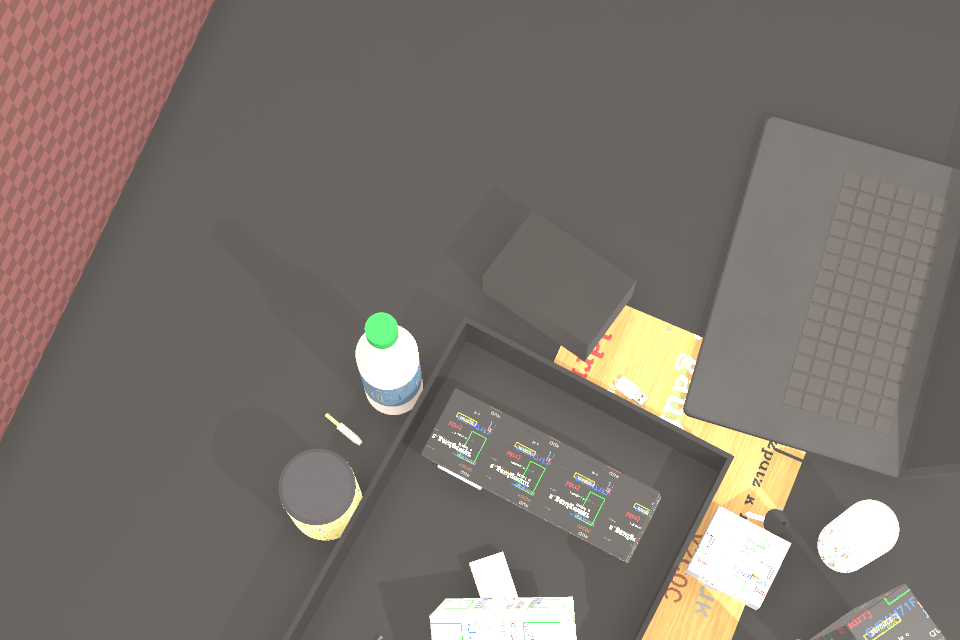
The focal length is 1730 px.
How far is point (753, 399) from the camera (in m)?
1.764
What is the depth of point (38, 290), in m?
1.711
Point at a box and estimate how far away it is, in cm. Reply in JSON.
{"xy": [542, 475], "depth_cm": 165.0}
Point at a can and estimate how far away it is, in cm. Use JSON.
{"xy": [858, 536], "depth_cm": 160.6}
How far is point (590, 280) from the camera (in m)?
1.745
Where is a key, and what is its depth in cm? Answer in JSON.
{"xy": [772, 520], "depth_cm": 174.0}
